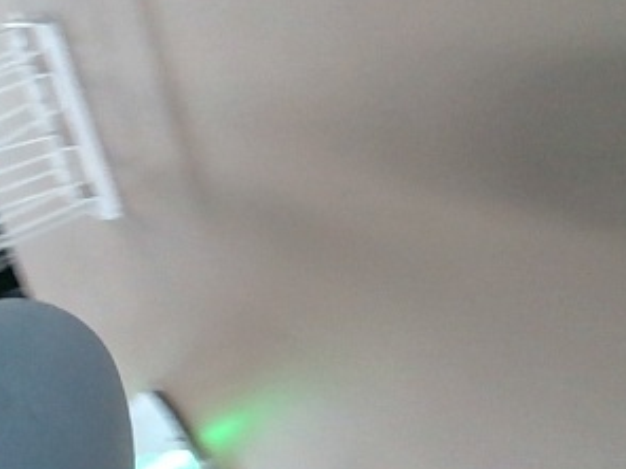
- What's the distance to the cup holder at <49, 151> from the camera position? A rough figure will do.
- Around 1.00 m.
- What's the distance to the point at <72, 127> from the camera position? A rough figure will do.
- Around 0.92 m.
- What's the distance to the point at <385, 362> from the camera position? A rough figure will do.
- Around 0.58 m.
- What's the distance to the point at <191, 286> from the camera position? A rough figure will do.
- Around 0.85 m.
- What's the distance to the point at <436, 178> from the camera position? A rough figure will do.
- Around 0.46 m.
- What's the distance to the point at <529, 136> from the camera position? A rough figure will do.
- Around 0.40 m.
